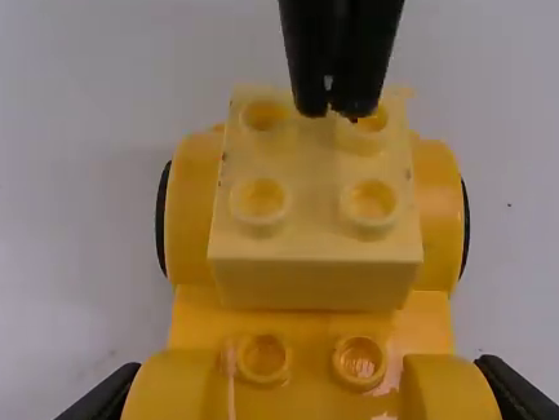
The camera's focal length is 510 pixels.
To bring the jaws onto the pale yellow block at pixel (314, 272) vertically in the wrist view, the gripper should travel 27 mm up.
